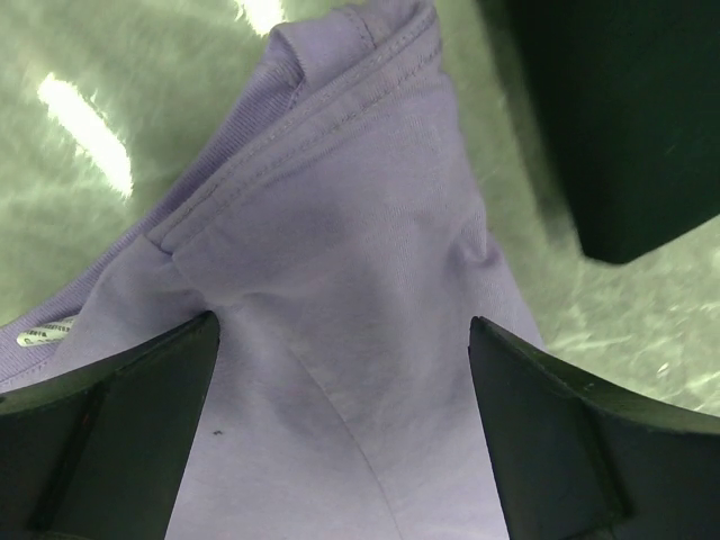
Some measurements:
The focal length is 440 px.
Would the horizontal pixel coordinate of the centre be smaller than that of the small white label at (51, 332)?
no

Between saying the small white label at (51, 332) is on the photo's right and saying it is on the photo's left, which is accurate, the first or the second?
the second

